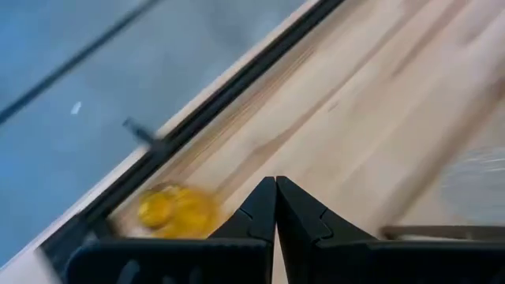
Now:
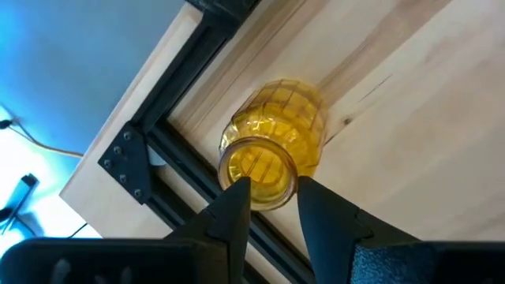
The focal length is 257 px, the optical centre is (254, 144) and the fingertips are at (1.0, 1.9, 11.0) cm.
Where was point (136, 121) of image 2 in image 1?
[84, 213]
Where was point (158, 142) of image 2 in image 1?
[97, 232]
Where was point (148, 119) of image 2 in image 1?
[94, 212]
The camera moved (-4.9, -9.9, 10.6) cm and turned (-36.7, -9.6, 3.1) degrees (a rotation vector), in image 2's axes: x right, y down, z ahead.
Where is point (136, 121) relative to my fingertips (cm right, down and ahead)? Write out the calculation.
Match in image 1: (84, 213)
Lens distortion: small
Without the rotation = (84, 213) rotated by (36.7, 9.6, -3.1) degrees = (136, 51)
Disparity in y = 51 - 121 = -70 px
Pixels from centre = 51 - 144 = -93 px
Depth = (focal length * move down - pixels from centre * move ahead) / disparity = (257 * (-9.9) - (-93) * 10.6) / (-70) = (-2544.3 - (-985.8)) / (-70) = -1558.5 / (-70) = 22.3 cm
Right of the camera = (x - centre x) * depth / focal length = (136 - 254) * 22.3 / 257 = -10.2 cm
Down from the camera = (y - centre y) * depth / focal length = (121 - 144) * 22.3 / 257 = -2.0 cm
From the fingertips = (right, down, depth) - fingertips = (-10.2, -2.0, 22.3) - (1.0, 1.9, 11.0) = (-11.2, -3.9, 11.3) cm
Between the fingers? no
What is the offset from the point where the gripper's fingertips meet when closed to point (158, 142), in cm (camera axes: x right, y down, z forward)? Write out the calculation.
Match in image 1: (97, 232)
Lens distortion: small
Without the rotation = (97, 232) rotated by (36.7, 9.6, -3.1) degrees = (154, 68)
Disparity in y = 68 - 142 = -74 px
Pixels from centre = 68 - 144 = -76 px
Depth = (focal length * move down - pixels from centre * move ahead) / disparity = (257 * (-9.9) - (-76) * 10.6) / (-74) = (-2544.3 - (-805.6)) / (-74) = -1738.7 / (-74) = 23.5 cm
Right of the camera = (x - centre x) * depth / focal length = (158 - 254) * 23.5 / 257 = -8.8 cm
Down from the camera = (y - centre y) * depth / focal length = (142 - 144) * 23.5 / 257 = -0.2 cm
From the fingertips = (right, down, depth) - fingertips = (-8.8, -0.2, 23.5) - (1.0, 1.9, 11.0) = (-9.8, -2.1, 12.5) cm
Between the fingers? no
